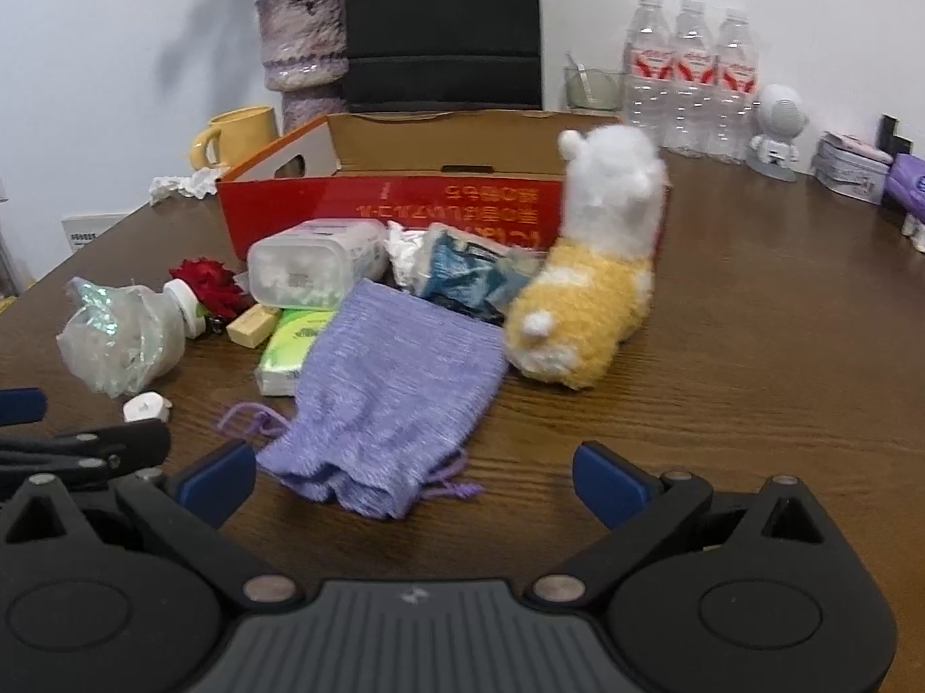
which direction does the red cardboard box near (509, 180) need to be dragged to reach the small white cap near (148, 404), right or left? left
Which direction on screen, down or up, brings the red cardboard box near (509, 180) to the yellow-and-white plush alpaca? down
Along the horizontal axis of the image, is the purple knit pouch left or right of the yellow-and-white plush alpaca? left
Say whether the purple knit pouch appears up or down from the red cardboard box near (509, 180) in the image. down
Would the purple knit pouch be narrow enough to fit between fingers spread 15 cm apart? Yes.
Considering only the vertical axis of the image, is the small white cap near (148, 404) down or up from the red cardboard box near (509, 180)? down
